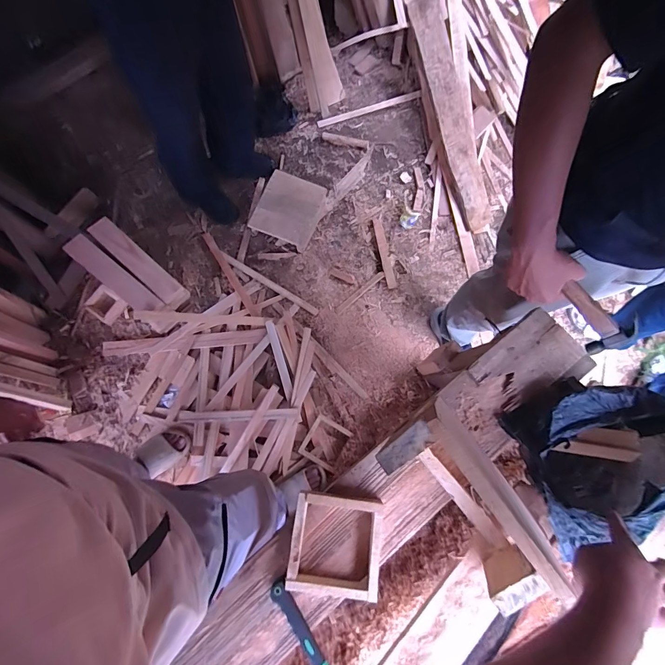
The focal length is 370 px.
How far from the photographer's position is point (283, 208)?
136.3cm

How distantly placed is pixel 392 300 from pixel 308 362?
405mm

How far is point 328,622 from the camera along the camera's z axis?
954 millimetres

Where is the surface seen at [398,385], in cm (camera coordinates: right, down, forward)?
(23.5, 19.0, 130.8)

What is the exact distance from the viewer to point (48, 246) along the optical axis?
54.36 inches

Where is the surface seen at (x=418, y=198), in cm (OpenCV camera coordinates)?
(34.0, -53.2, 145.1)

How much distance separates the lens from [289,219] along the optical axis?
4.496 ft

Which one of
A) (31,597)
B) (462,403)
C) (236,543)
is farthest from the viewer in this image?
(462,403)

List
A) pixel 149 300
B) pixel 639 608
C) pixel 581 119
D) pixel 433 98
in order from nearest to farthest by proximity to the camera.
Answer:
pixel 639 608 → pixel 581 119 → pixel 149 300 → pixel 433 98

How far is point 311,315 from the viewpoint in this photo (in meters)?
1.40

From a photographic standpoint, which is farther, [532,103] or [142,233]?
[142,233]

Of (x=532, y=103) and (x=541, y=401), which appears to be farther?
(x=541, y=401)

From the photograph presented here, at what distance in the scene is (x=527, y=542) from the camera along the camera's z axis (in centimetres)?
47.4

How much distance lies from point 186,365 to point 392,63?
1.46 metres

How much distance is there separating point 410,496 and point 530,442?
23.1cm

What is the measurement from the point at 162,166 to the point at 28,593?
161.0 centimetres

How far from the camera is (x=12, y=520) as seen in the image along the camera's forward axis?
27.7cm

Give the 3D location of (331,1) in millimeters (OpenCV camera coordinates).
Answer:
(-3, -1316, 1454)

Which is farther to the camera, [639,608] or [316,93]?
[316,93]

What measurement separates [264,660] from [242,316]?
0.99 m

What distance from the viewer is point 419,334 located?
4.576ft

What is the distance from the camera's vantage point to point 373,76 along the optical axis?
150.6 centimetres

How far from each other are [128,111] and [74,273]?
0.76 meters
